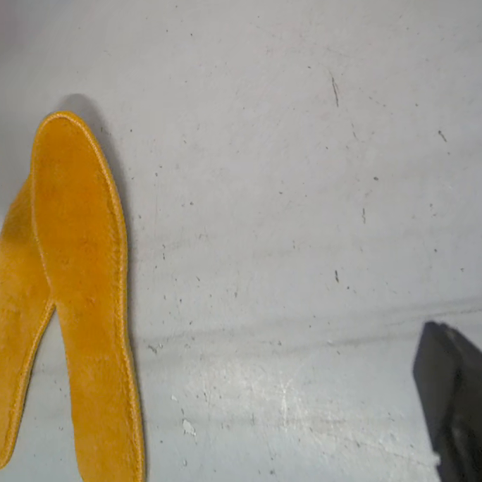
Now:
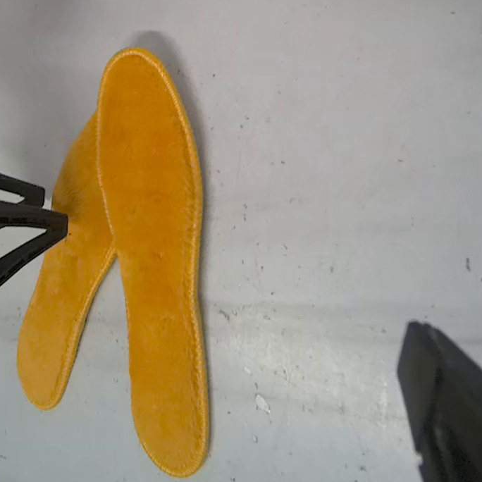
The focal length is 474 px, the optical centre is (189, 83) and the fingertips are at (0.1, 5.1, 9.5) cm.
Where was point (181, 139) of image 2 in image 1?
[105, 190]
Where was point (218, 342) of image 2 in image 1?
[148, 375]
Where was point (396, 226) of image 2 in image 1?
[282, 250]
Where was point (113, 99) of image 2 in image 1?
[44, 159]
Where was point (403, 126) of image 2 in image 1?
[281, 163]
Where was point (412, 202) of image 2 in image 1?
[292, 228]
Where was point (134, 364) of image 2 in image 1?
[75, 409]
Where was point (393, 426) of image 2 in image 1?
[293, 428]
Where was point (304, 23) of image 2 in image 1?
[200, 81]
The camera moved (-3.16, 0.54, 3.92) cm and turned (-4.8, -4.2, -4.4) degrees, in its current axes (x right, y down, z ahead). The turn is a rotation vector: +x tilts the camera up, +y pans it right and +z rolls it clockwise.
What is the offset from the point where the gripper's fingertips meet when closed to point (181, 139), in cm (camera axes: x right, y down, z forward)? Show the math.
In image 1: (105, 190)
Lens distortion: small
Corrected for the turn = (105, 190) rotated by (4.8, 4.2, 4.4) degrees = (135, 143)
Shift in x = 135 - 181 = -46 px
Pixels from centre = 135 - 189 = -54 px
Depth = (focal length * move right - pixels from centre * move ahead) / shift = (474 * (-3.16) - (-54) * 3.92) / (-46) = (-1497.84 - (-211.68)) / (-46) = -1286.16 / (-46) = 28.0 cm
Right of the camera ~ -0.5 cm
Down from the camera ~ 3.1 cm
From the fingertips = (right, down, depth) - fingertips = (-0.5, 3.1, 28.0) - (0.1, 5.1, 9.5) = (-0.6, -2.0, 18.5) cm
If I closed now, would that point be between the fingertips? no
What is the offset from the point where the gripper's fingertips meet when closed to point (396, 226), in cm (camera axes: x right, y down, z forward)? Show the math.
In image 1: (282, 250)
Lens distortion: small
Corrected for the turn = (282, 250) rotated by (4.8, 4.2, 4.4) degrees = (304, 217)
Shift in x = 304 - 396 = -92 px
Pixels from centre = 304 - 189 = 115 px
Depth = (focal length * move right - pixels from centre * move ahead) / shift = (474 * (-3.16) - 115 * 3.92) / (-92) = (-1497.84 - 450.8) / (-92) = -1948.64 / (-92) = 21.2 cm
Right of the camera ~ 9.3 cm
Down from the camera ~ 6.0 cm
From the fingertips = (right, down, depth) - fingertips = (9.3, 6.0, 21.2) - (0.1, 5.1, 9.5) = (9.2, 0.9, 11.7) cm
If I closed now, would that point be between the fingertips? no
